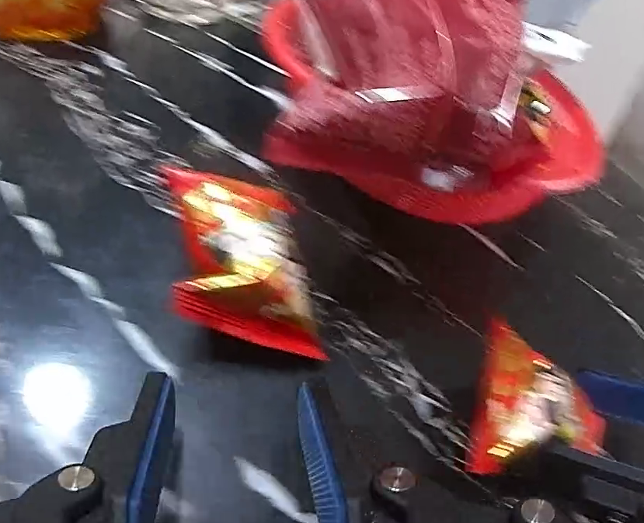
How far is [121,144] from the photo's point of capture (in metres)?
0.210

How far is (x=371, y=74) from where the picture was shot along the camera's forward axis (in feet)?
0.489

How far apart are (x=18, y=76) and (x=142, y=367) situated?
0.215 m

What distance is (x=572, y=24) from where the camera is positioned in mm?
503

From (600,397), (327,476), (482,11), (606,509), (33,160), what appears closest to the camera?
(327,476)

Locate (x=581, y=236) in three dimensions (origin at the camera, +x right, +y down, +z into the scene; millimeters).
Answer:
(156, -15, 254)

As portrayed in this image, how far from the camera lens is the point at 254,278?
5.52 inches

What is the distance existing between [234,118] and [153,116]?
4.3cm

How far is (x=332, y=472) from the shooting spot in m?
0.087

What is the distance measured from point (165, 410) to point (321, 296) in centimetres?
8.5

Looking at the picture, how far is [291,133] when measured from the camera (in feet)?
0.432

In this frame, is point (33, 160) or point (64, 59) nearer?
point (33, 160)

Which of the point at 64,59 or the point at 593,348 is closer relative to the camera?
the point at 593,348

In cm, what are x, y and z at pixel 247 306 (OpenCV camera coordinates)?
(-2.3, 1.4, 14.3)

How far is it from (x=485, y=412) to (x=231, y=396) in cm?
8.1

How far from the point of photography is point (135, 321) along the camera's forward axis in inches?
6.03

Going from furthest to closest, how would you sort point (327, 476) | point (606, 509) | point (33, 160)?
point (33, 160) → point (606, 509) → point (327, 476)

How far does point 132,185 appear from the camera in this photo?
19.4 centimetres

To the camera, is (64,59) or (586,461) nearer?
(586,461)

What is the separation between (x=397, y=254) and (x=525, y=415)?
0.092m

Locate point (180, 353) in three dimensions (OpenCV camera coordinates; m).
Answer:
(-0.046, 0.031, 0.150)

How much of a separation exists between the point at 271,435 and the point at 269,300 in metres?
0.042

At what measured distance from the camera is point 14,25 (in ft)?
0.812
